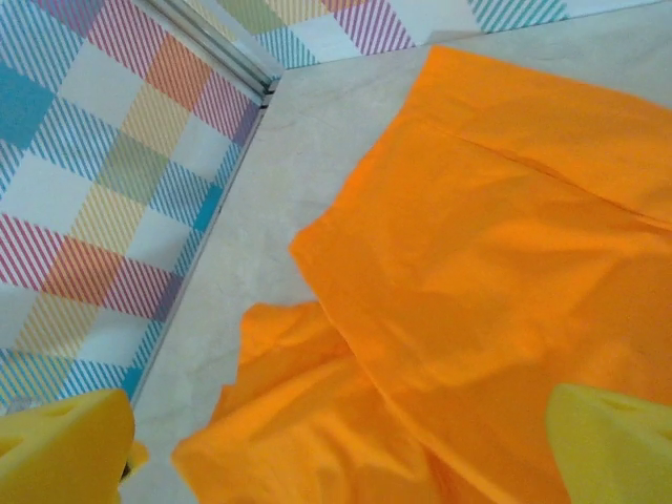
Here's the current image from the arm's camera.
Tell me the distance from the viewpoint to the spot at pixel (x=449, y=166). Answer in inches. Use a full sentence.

Measured from the camera, the spot at pixel (x=449, y=166) is 15.7 in away.

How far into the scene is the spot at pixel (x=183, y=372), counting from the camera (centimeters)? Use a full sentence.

The camera sees the spot at pixel (x=183, y=372) at a depth of 57.7 cm.

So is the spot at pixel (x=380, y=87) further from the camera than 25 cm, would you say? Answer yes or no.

yes

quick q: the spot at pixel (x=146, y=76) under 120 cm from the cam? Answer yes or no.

yes

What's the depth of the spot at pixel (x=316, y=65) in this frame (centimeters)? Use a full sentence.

Along the camera's viewing axis, the spot at pixel (x=316, y=65) is 63.8 cm out.

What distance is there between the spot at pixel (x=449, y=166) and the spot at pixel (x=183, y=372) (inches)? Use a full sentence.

The spot at pixel (x=449, y=166) and the spot at pixel (x=183, y=372) are 17.6 in apart.

